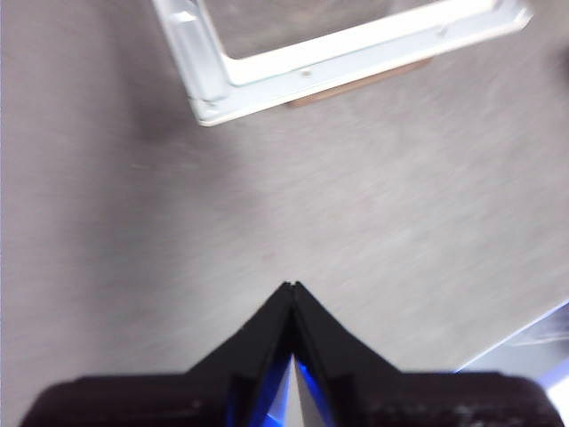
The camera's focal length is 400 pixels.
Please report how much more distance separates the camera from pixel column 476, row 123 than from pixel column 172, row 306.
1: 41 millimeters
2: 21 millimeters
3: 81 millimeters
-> 3: 81 millimeters
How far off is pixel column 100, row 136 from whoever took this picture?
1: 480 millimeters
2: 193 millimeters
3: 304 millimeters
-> 3: 304 millimeters
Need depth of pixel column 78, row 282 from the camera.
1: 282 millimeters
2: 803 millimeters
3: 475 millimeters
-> 1: 282 millimeters
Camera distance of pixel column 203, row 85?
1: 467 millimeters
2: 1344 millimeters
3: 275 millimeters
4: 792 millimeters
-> 3: 275 millimeters
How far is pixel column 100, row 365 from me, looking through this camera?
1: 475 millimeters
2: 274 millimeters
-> 2: 274 millimeters
